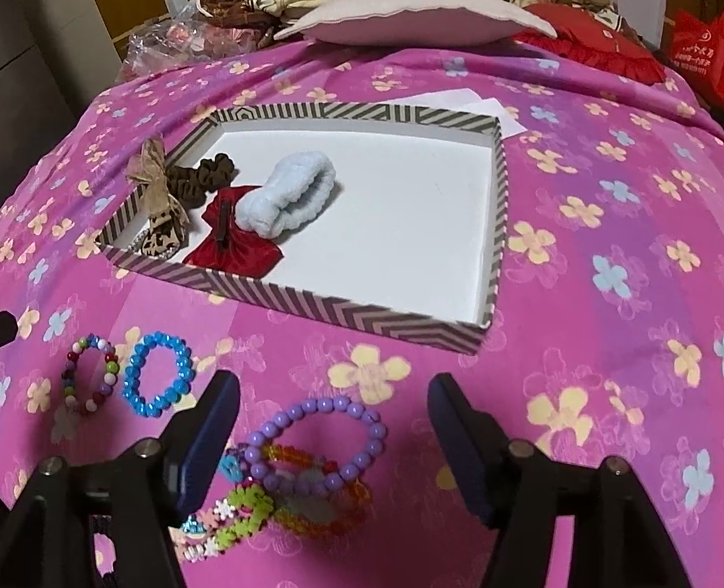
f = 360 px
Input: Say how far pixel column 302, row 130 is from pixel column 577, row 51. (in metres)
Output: 0.551 metres
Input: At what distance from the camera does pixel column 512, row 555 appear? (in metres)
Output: 0.046 metres
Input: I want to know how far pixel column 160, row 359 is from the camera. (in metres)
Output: 0.223 metres
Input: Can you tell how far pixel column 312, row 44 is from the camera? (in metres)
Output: 0.535 metres
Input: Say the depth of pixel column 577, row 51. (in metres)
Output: 0.450 metres
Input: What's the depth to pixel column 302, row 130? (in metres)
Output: 0.364 metres
